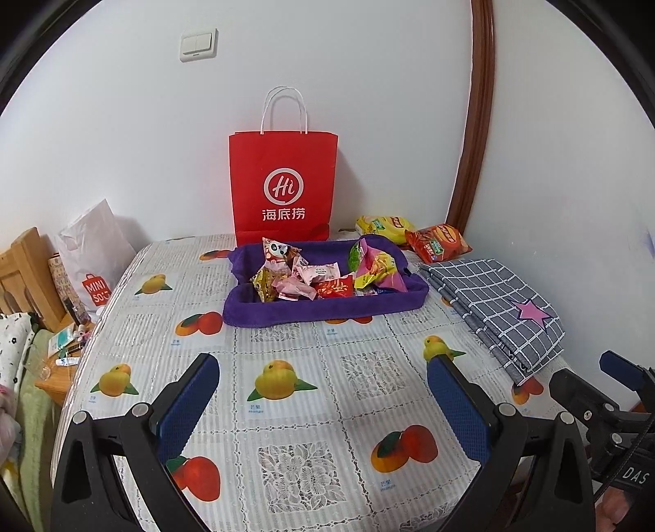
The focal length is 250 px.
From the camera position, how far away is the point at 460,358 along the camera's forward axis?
34.2 cm

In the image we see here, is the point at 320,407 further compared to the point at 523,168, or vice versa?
the point at 523,168

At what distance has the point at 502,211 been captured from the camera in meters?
0.596

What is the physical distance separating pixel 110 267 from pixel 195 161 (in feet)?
1.125

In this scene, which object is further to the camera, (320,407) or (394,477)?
(320,407)

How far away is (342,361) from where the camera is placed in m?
0.337

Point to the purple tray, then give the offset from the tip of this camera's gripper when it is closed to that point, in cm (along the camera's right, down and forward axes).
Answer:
(324, 313), offset (0.1, 1.1, 25.9)

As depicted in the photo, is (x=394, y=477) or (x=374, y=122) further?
(x=374, y=122)

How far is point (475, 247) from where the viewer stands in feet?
2.419

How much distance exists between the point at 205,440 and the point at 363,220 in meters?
0.619

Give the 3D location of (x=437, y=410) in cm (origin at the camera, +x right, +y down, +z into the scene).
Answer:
(14.7, 16.3, 27.1)

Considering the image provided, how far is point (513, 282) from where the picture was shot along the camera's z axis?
50.2 cm

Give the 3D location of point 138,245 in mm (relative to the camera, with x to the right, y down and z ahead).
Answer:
(-541, -113, 585)

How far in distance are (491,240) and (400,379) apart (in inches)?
24.20

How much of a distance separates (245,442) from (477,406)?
0.813ft

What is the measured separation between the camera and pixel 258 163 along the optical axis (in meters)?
0.460

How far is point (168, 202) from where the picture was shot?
0.551 m

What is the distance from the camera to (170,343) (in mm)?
328
